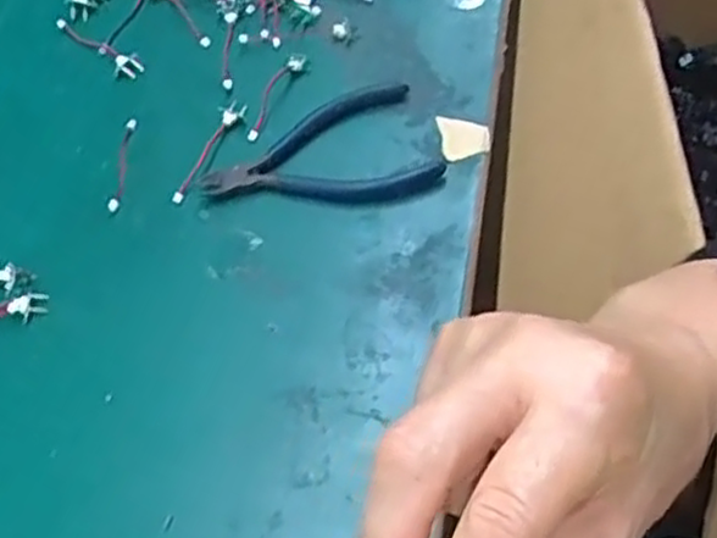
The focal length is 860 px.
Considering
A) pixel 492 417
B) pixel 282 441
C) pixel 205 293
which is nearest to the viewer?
pixel 492 417

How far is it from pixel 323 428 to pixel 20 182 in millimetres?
217

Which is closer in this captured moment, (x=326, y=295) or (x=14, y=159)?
(x=326, y=295)

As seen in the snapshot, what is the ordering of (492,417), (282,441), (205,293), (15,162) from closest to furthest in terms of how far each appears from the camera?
(492,417) < (282,441) < (205,293) < (15,162)

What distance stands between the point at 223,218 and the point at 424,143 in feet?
0.363

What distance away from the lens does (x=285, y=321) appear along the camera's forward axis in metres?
0.394

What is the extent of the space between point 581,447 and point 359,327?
0.193 metres

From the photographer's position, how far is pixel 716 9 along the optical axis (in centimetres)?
101.6

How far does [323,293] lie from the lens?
1.312ft

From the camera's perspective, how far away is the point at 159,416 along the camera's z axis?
1.234ft

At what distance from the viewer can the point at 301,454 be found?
363 mm

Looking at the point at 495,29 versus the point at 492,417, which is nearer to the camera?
the point at 492,417

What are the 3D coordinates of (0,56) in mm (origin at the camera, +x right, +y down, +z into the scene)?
(-206, -122, 493)

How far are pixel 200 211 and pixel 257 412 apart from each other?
11.3cm

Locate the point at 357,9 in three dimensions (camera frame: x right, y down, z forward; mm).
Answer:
(0, -150, 494)

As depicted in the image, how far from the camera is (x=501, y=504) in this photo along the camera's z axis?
0.654 feet

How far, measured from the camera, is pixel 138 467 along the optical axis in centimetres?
36.4

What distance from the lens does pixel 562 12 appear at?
1.790ft

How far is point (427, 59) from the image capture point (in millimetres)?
472

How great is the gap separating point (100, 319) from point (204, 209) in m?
0.074

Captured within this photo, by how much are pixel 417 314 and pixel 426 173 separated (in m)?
0.073

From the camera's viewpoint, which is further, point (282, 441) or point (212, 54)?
point (212, 54)

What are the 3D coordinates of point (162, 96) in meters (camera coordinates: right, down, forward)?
(-0.108, -0.095, 0.472)
